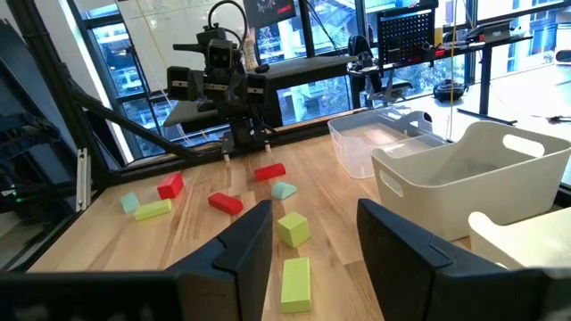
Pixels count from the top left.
Question: Are the gripper fingertips closer than 100 millimetres to the yellow-green cube at (x=292, y=223)?
Answer: no

Question: Please say distance from gripper finger tip until the red block at (x=220, y=201). Don't use digits.
Answer: four hundred twenty-three millimetres

Question: Is the teal block at (x=282, y=190) less than 800 millimetres from the gripper's fingertips?
Answer: yes

